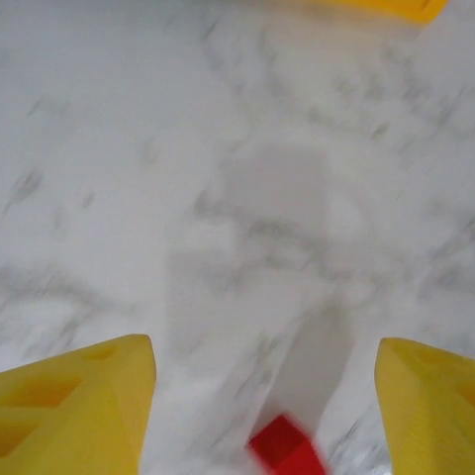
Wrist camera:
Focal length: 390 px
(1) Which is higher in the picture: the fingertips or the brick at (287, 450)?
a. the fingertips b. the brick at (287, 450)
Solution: a.
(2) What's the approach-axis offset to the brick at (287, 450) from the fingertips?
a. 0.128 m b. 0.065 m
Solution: b.
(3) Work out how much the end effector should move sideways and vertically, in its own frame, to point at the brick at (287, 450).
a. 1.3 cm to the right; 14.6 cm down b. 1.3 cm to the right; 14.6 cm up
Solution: a.
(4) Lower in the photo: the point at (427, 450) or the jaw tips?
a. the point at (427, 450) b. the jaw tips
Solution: a.
